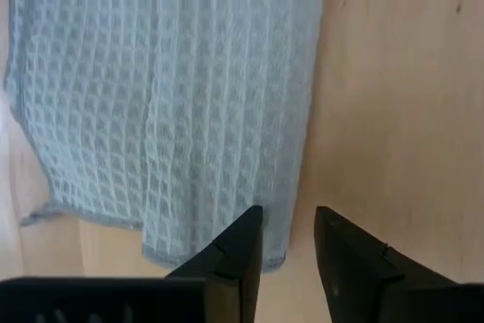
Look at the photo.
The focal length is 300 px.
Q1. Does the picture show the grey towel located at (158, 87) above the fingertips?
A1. yes

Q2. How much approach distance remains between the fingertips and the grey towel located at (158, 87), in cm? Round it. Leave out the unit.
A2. 4

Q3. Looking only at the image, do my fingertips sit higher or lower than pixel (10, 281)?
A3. higher

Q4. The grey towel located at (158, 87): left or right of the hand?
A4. left

